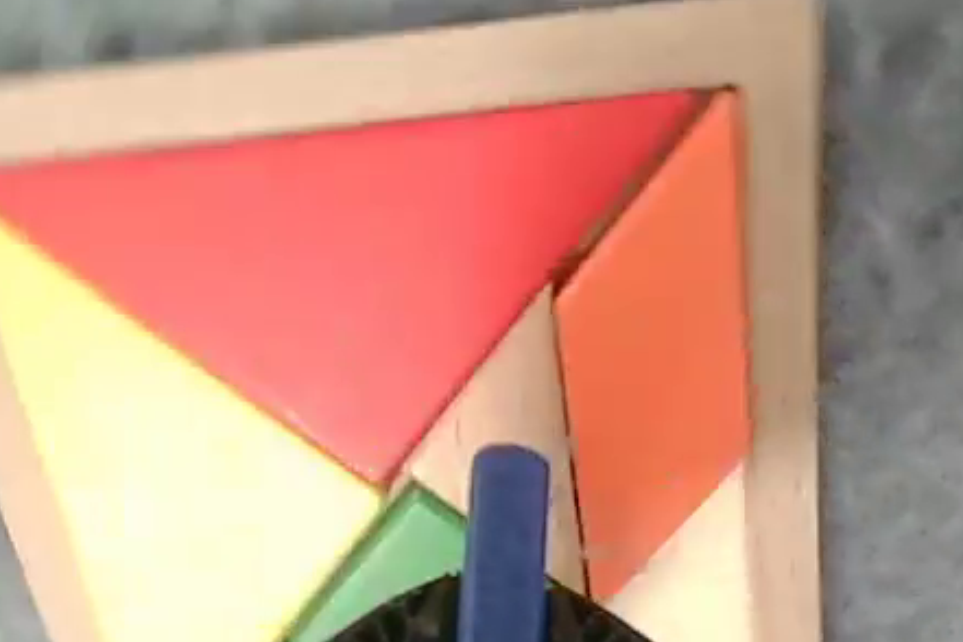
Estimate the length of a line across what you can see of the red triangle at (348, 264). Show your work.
Real span ≈ 4.9 cm
Edges: (333, 132), (373, 479)
Span in pixels = √((373 - 333)² + (479 - 132)²) = 349 px
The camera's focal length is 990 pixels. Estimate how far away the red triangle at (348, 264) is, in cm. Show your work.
Distance from the camera = focal length · real span / span in pixels = 990 · 4.9 / 349 = 13.9 cm
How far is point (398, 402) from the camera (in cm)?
14.2
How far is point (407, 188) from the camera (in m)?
0.13
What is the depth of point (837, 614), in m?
0.16
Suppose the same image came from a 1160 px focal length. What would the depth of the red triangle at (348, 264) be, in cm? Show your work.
Distance from the camera = focal length · real span / span in pixels = 1160 · 4.9 / 349 = 16.3 cm
